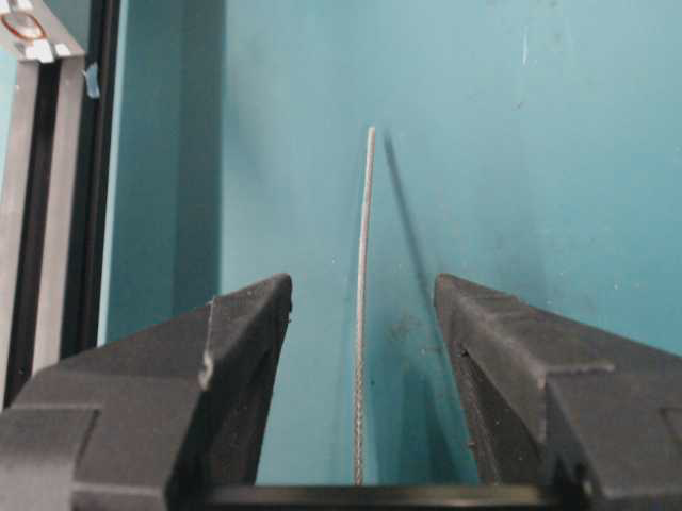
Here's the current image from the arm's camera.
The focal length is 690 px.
From the camera's point of view, which is nearer: the point at (532, 426) or the point at (459, 51)? -> point at (532, 426)
Depth estimate for the point at (567, 93), please. [cm] Round it. Number only. -> 21
What's the length of the vector from the point at (227, 118) to the point at (310, 197) in cm? Round it. Number only. -> 4
The point at (587, 196) closer than 39 centimetres to the lens? -> yes
Check whether the distance from the camera to the point at (227, 118) is below 10 centimetres. -> no
Please tell me the depth of the point at (185, 210) as seen from the camera. [cm] Round it. Number only. -> 21
